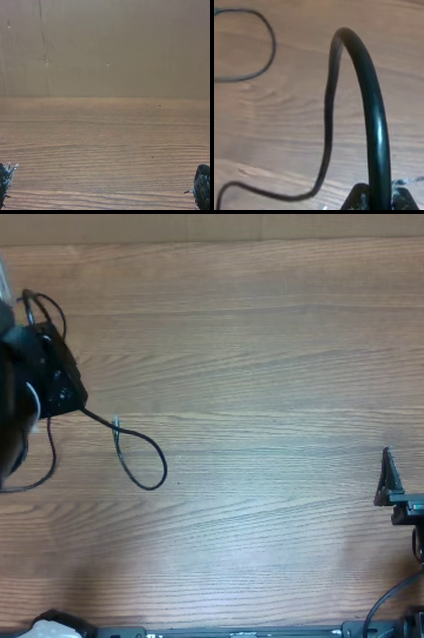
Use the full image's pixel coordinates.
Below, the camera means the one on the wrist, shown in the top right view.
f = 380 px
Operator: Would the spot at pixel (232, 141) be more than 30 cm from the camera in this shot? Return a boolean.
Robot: True
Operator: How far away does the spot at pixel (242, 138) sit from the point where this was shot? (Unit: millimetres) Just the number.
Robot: 582
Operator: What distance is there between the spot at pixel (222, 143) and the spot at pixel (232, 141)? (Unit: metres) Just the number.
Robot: 0.014
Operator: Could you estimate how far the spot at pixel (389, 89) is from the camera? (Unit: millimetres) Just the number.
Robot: 633
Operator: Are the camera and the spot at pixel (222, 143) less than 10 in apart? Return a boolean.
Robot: False
